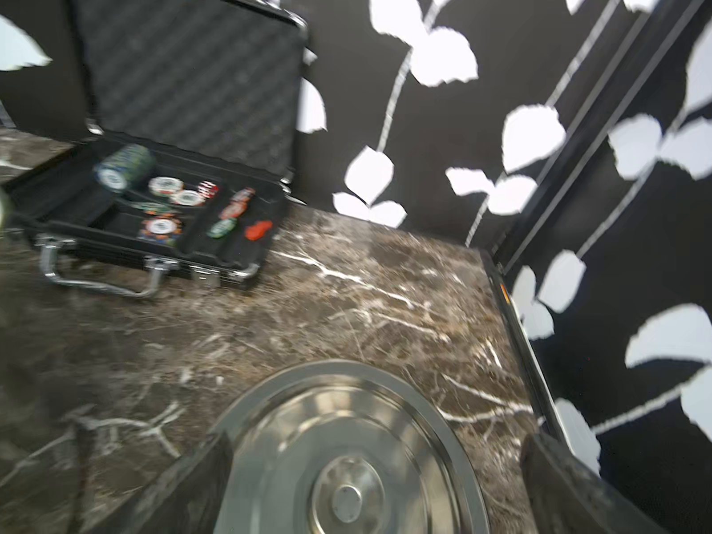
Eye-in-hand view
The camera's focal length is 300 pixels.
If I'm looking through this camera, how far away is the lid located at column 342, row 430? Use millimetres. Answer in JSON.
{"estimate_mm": 290}

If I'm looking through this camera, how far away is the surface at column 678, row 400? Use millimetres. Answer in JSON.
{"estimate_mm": 284}

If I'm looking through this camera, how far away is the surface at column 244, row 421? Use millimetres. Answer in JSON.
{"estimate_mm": 278}

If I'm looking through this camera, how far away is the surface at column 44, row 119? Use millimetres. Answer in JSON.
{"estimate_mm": 529}

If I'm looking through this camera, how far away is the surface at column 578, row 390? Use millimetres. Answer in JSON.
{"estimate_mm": 394}

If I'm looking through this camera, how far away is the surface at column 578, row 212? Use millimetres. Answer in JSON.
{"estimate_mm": 460}

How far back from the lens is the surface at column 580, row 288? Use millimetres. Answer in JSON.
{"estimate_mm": 426}

